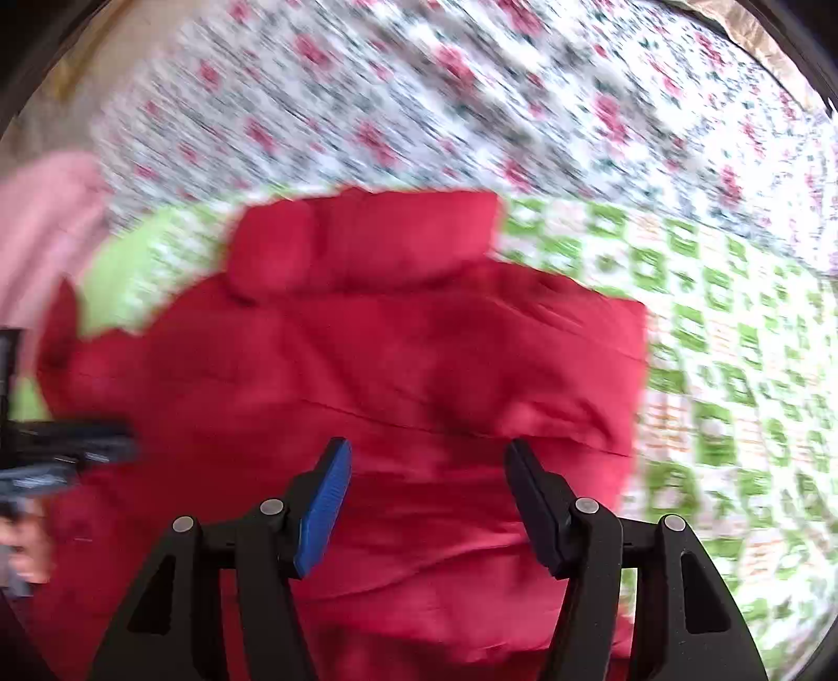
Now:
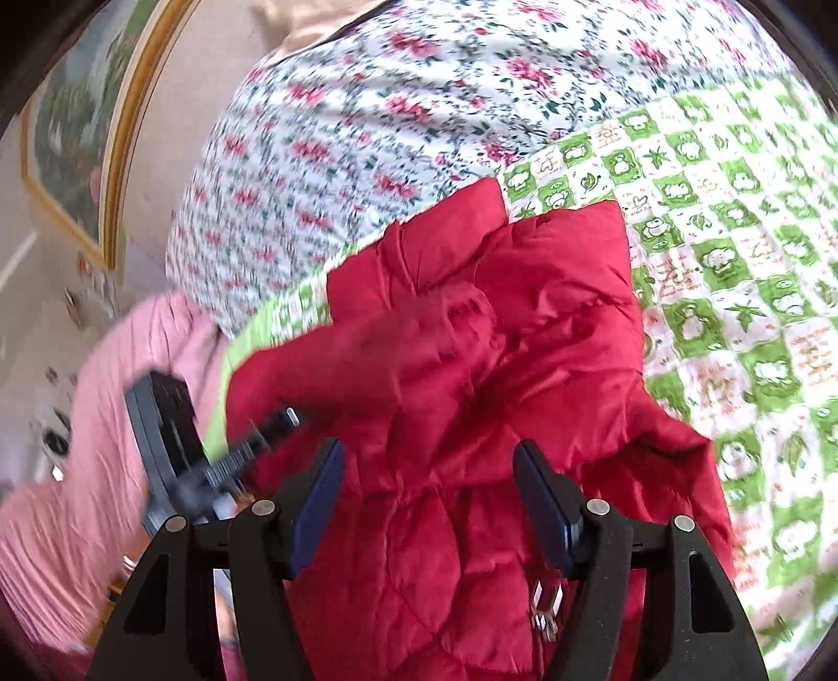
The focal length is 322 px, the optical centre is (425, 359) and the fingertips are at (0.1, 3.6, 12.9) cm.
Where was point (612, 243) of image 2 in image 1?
[631, 362]
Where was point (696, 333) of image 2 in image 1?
[670, 505]
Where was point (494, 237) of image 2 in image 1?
[474, 270]
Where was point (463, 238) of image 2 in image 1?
[434, 251]
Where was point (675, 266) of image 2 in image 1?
[670, 416]
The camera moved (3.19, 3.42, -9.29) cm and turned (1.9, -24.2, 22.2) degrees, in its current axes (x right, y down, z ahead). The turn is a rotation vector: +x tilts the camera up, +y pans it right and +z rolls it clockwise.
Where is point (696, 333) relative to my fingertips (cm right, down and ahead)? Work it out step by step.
Match in image 1: (670, 505)
Lens distortion: too large to triangulate
Depth ≈ 14.7 cm
Right of the camera ≈ 16.9 cm
Down from the camera ≈ -1.6 cm
From the fingertips = (right, down, depth) − fingertips = (16.9, -1.6, 14.7) − (0.1, 3.6, 12.9) = (16.8, -5.2, 1.8) cm
Would closing now pinch that exact spot? no
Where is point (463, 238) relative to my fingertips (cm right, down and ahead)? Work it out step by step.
Match in image 1: (434, 251)
Lens distortion: small
Corrected for the turn = (434, 251) rotated by (-1.9, 24.2, -22.2) degrees = (531, 232)
Shift in x = 531 − 463 = 68 px
Pixels from centre = 531 − 425 = 106 px
Depth = (focal length × move right − pixels from centre × move ahead) / shift = (322 × 3.19 − 106 × (-9.29)) / 68 = (1027.18 − (-984.74)) / 68 = 2011.92 / 68 = 29.6 cm
Right of the camera ≈ 3.7 cm
Down from the camera ≈ -11.8 cm
From the fingertips = (right, down, depth) − fingertips = (3.7, -11.8, 29.6) − (0.1, 3.6, 12.9) = (3.6, -15.4, 16.7) cm
Would closing now pinch that exact spot? no
